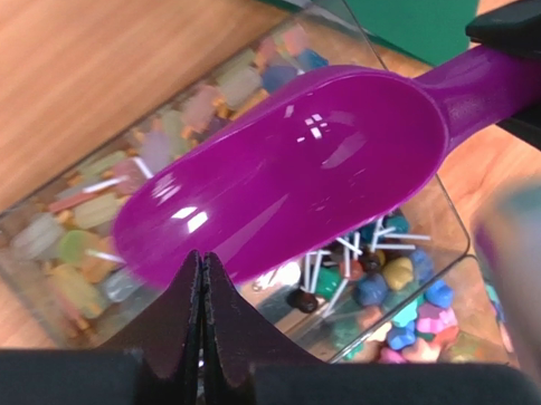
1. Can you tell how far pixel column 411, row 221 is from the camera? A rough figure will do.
37 cm
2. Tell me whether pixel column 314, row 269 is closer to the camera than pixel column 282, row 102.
no
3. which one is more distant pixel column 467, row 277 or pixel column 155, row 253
pixel column 467, row 277
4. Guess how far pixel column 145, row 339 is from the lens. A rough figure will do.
8 cm
